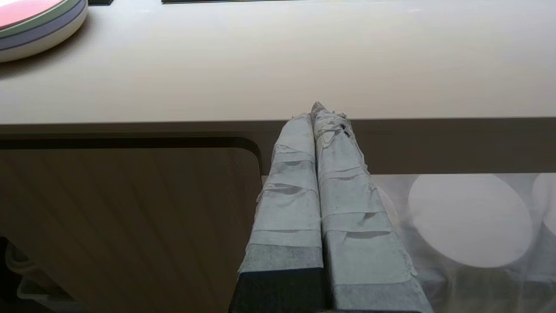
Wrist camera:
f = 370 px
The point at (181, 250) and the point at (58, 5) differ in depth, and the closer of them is the point at (58, 5).
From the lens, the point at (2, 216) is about 519mm away.
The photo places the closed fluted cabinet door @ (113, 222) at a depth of 515mm.
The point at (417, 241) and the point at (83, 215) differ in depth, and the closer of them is the point at (83, 215).
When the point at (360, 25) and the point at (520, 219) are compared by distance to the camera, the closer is the point at (360, 25).
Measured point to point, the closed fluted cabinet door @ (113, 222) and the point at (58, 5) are 288mm apart.
